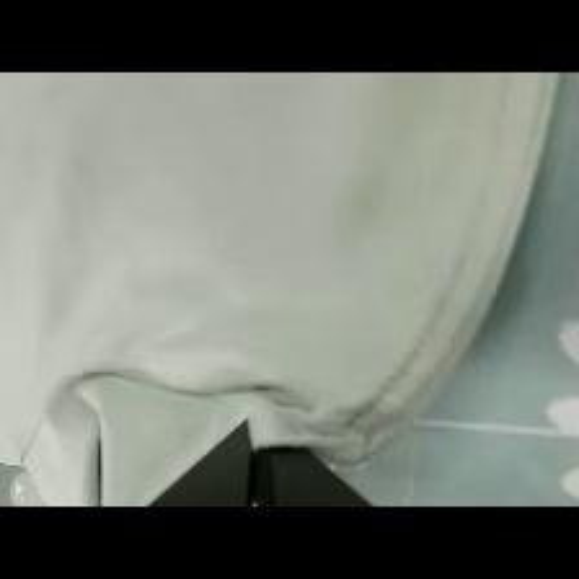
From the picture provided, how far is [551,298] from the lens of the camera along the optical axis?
142 mm

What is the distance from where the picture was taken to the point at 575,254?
13.4 cm

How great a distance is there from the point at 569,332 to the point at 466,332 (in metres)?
0.025

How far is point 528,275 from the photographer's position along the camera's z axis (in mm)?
143

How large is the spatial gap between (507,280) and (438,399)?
44 mm

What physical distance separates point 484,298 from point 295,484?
0.068 metres

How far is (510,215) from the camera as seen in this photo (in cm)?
13.9

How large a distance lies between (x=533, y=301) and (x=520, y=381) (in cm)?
2.4

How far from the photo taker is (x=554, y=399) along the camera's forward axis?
152mm

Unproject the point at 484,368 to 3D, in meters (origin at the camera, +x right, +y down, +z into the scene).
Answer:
(0.063, 0.012, 0.161)

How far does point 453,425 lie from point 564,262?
6.0cm

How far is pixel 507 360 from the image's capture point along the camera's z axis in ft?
0.511

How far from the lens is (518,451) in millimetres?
165

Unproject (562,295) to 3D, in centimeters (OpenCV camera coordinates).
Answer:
(7.3, -0.6, 14.0)

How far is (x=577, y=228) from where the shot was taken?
0.131 metres

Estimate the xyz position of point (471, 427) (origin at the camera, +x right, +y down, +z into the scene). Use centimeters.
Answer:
(6.4, 3.0, 17.1)

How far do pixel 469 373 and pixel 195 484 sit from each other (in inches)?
3.19

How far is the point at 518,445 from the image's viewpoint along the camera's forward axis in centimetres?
16.4
